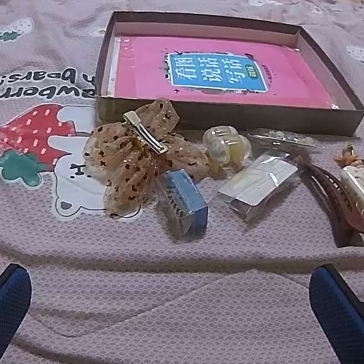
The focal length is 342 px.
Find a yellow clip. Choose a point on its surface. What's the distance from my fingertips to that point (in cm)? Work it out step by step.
Where the fingertips would meet: pixel (167, 264), depth ≈ 13.1 cm
Yellow clip: pixel (227, 148), depth ≈ 29.1 cm
Forward = object depth - fingertip depth = 29.1 - 13.1 = 16.0 cm
Right of the fingertips ≈ 5.2 cm
Down from the fingertips ≈ -5.8 cm
Straight-line distance = √(forward² + right² + down²) = √(16.0² + 5.2² + (-5.8)²) = 17.8 cm
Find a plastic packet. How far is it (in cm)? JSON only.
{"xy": [259, 183], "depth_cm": 28.0}
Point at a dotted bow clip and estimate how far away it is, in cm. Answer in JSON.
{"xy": [138, 155], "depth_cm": 27.6}
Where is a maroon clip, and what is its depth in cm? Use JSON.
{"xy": [327, 194], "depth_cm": 28.3}
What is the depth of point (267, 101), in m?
0.40
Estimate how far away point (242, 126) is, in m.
0.35
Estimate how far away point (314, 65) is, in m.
0.46
